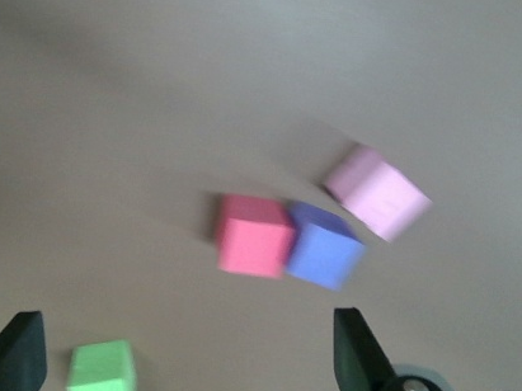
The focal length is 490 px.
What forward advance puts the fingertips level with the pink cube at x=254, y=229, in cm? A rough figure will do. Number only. 32
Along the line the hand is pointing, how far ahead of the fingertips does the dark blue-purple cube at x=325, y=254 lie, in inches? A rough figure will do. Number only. 13
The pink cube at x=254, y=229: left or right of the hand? right
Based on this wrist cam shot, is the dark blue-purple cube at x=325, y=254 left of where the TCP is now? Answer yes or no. no
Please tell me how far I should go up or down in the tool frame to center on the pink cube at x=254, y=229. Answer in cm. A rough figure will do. down: 7
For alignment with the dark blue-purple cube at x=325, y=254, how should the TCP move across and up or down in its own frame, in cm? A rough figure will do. right: 12, down: 10
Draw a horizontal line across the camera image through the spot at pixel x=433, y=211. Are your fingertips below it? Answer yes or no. yes
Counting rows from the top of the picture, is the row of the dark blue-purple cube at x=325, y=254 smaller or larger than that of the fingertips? smaller
